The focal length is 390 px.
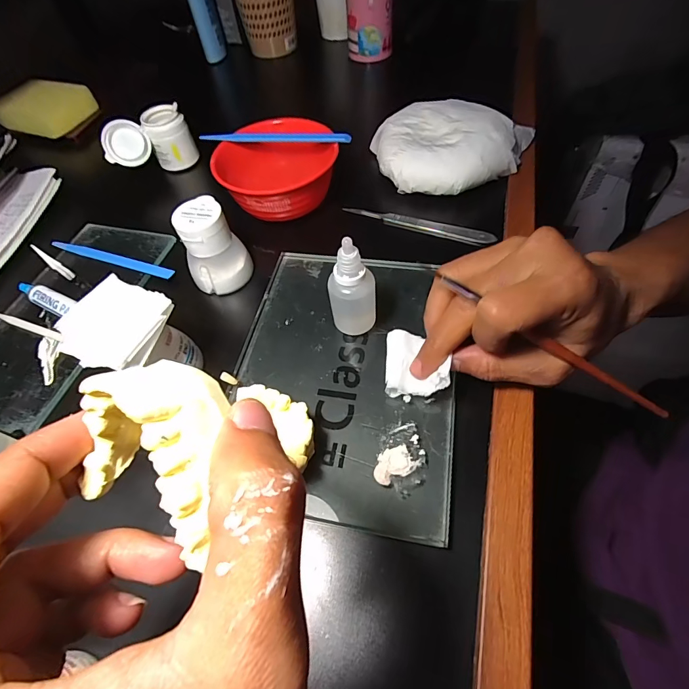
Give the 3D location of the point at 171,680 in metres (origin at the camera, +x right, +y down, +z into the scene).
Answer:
(-0.032, 0.063, 0.072)

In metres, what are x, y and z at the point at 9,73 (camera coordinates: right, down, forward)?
(-0.435, -0.353, 0.501)

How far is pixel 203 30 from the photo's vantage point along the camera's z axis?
1.787 feet

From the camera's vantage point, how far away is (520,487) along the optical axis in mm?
218

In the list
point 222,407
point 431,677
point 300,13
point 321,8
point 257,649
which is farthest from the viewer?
point 300,13

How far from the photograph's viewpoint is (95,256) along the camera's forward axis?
0.349m

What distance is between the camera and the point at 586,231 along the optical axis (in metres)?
1.021

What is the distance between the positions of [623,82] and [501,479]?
37.95 inches

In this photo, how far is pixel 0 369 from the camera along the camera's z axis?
0.952 ft

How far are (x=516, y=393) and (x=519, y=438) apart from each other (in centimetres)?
3.0

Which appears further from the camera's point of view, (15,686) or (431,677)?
(431,677)

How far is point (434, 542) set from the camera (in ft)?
0.671

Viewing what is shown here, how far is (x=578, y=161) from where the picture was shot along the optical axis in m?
0.902

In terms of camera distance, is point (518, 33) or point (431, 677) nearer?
point (431, 677)

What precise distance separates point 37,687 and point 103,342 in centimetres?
18.3

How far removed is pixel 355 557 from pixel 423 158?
0.318 metres

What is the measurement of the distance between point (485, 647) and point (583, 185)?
1.066 meters

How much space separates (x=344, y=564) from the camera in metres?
0.208

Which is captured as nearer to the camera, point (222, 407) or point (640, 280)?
point (222, 407)

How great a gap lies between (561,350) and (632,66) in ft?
2.954

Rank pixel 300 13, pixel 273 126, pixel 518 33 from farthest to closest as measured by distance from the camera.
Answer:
pixel 518 33, pixel 300 13, pixel 273 126

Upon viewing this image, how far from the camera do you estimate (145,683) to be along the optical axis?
0.238 feet

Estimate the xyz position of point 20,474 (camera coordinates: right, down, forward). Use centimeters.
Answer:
(-8.7, 3.5, 10.4)
